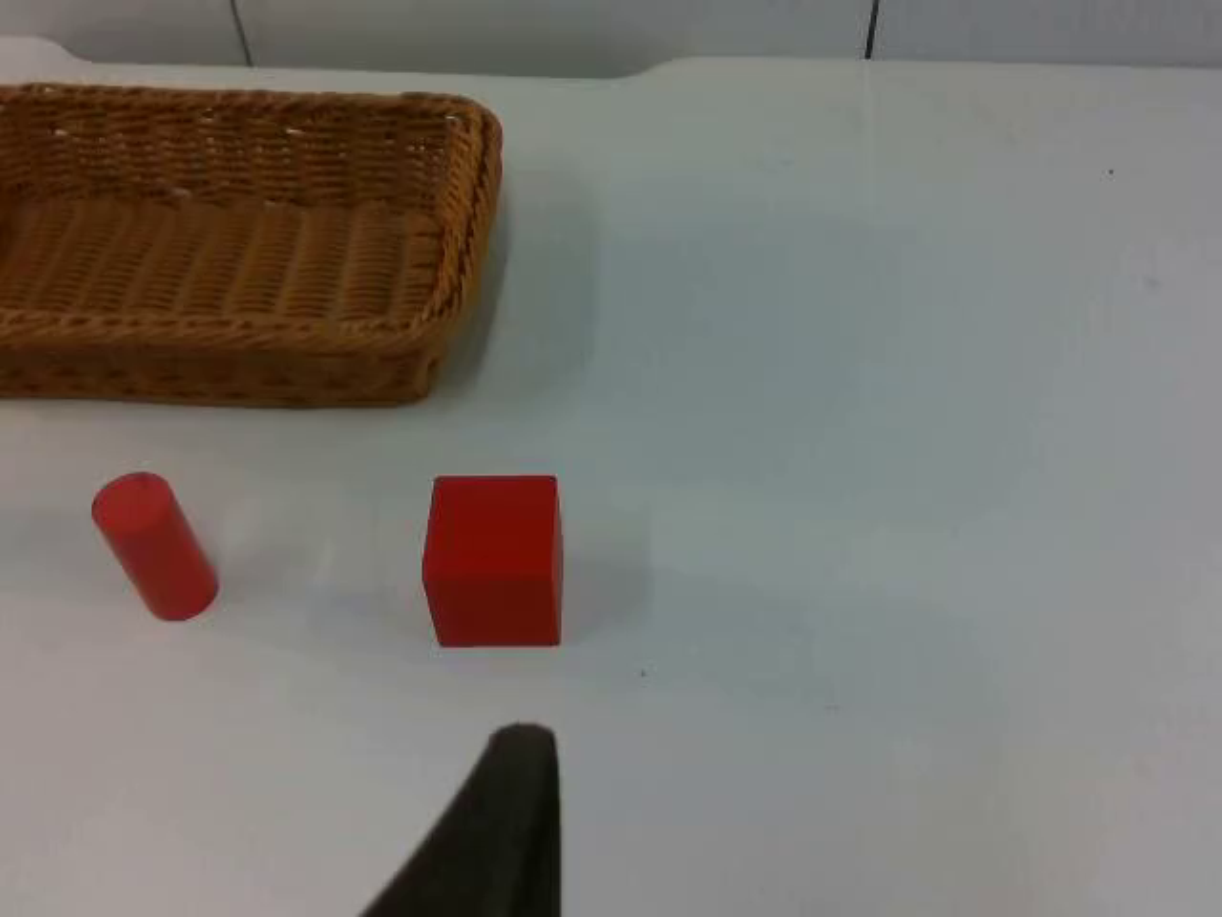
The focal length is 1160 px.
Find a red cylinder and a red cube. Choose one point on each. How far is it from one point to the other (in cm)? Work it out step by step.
Red cylinder: pixel (138, 514), depth ≈ 42.5 cm
Red cube: pixel (493, 549), depth ≈ 42.2 cm
Gap in the image plane ≈ 12.9 cm
Depth gap = 42.5 - 42.2 = 0.3 cm
Total distance = √(gap in the image plane² + depth gap²) = √(12.9² + 0.3²) = 12.9 cm
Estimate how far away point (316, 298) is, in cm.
58.9
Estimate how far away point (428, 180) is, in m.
0.624
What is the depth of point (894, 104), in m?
0.698
